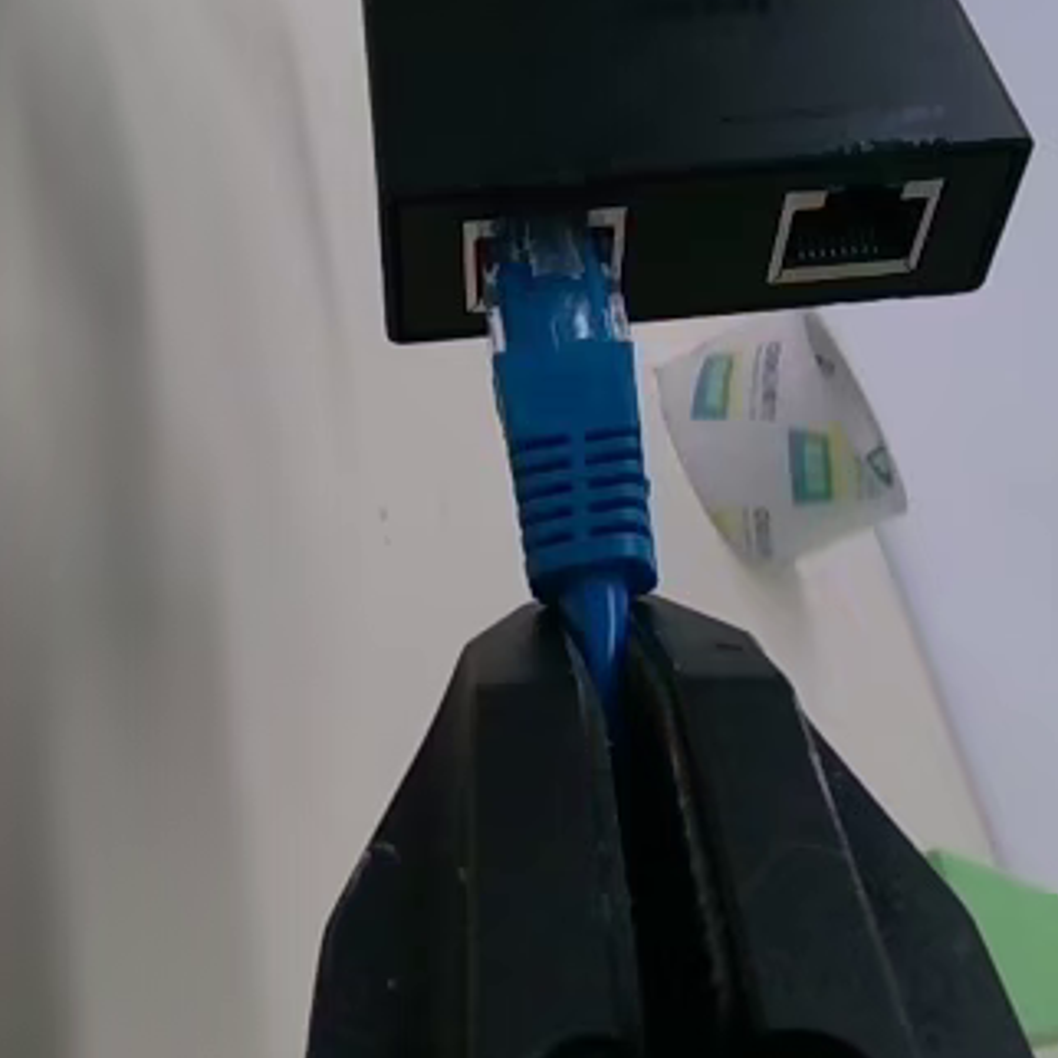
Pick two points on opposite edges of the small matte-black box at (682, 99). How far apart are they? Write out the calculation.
Actual span ≈ 5.7 cm
Edge pixels: (376, 123), (998, 76)
Span in the image = √((998 − 376)² + (123 − 76)²) = 624 px
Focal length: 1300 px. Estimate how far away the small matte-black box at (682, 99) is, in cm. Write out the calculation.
Distance from the camera = focal length × actual span / span in the image = 1300 × 5.7 / 624 = 11.9 cm
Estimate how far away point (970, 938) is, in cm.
6.8
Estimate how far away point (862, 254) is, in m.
0.122
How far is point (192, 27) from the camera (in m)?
0.317
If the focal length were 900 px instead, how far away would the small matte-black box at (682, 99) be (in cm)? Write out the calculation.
Distance from the camera = focal length × actual span / span in the image = 900 × 5.7 / 624 = 8.2 cm
